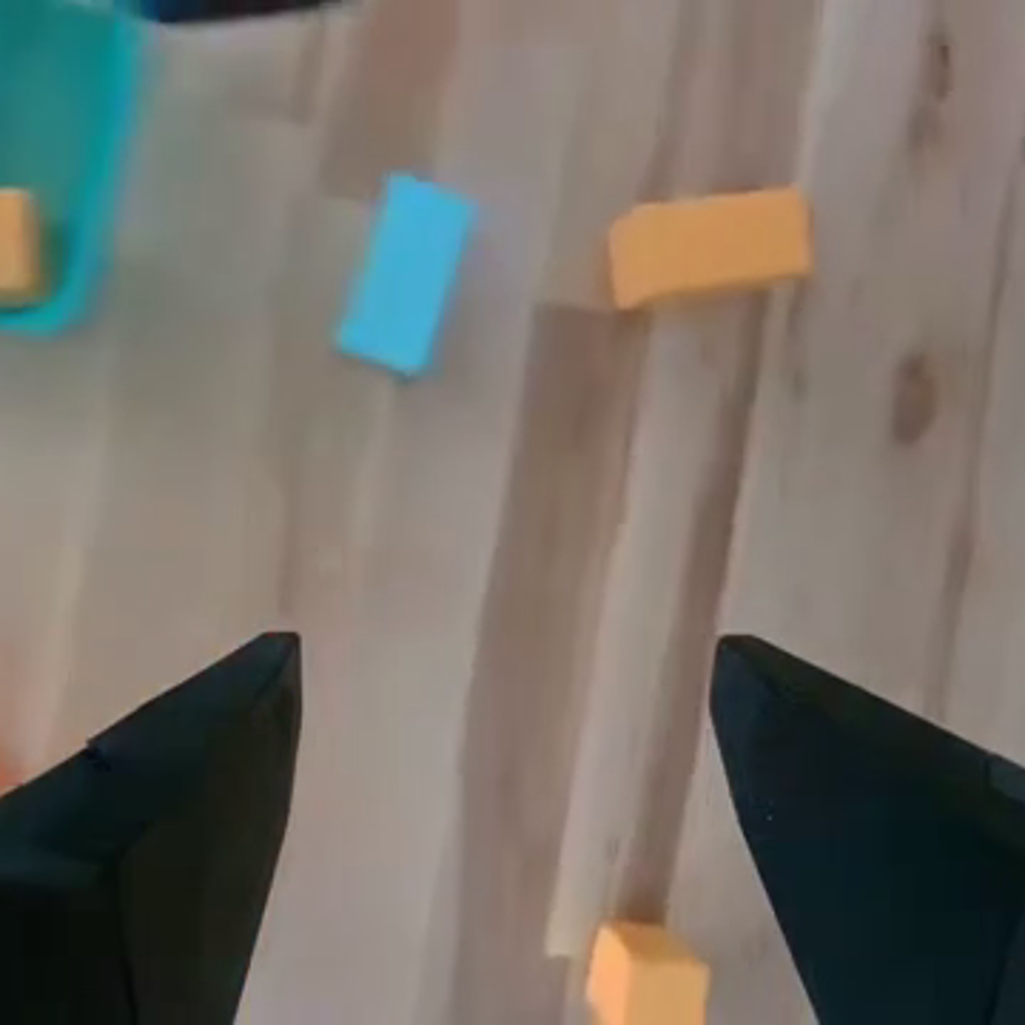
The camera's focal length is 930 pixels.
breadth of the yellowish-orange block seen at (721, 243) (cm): 3
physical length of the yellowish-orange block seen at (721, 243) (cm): 7
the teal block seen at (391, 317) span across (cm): 3
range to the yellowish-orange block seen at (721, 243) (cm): 30
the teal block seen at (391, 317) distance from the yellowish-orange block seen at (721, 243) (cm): 11
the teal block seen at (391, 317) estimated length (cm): 6
